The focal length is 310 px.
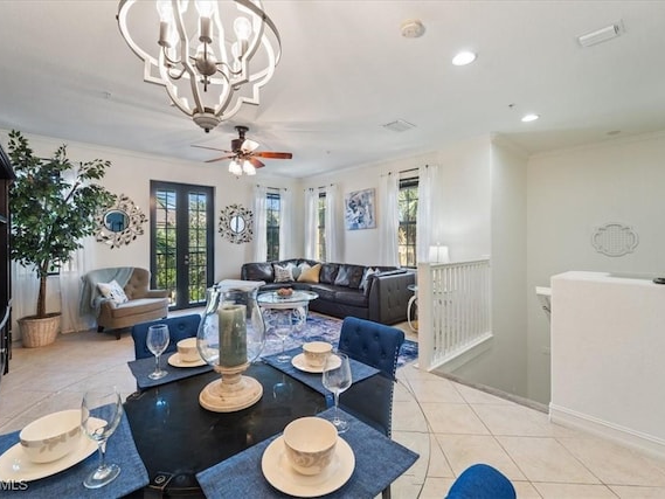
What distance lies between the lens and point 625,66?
262 centimetres

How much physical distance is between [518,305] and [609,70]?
333cm

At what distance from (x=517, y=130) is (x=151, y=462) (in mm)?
4859

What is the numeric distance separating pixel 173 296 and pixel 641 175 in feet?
24.1

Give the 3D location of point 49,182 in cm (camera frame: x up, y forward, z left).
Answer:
(79, 357, 335)

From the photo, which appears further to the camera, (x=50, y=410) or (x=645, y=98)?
(x=645, y=98)

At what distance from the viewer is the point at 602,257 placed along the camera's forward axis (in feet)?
14.9

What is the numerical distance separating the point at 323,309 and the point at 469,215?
2.80m

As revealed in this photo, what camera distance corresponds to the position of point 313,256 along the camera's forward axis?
705 centimetres

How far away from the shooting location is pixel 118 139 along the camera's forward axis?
4380mm

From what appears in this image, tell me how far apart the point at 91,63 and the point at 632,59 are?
4.28 metres

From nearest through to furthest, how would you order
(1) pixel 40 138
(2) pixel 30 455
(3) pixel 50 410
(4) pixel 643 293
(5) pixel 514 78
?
(2) pixel 30 455 → (3) pixel 50 410 → (4) pixel 643 293 → (5) pixel 514 78 → (1) pixel 40 138

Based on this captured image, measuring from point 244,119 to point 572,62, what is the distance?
10.3 feet

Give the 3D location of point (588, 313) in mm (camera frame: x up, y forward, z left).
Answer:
(-450, 2256, -1790)

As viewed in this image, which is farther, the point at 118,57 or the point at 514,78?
the point at 514,78

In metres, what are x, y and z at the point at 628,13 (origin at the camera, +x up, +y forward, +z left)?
(1.48, 2.03, -1.85)

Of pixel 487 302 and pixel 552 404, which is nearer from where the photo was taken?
pixel 552 404

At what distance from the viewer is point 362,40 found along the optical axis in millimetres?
2218

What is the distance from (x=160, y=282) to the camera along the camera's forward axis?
5502 millimetres

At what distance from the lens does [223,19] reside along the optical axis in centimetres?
198

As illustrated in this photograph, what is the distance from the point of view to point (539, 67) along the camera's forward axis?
263 cm

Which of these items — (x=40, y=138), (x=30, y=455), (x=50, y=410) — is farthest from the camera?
(x=40, y=138)

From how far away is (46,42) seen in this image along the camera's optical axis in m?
2.16
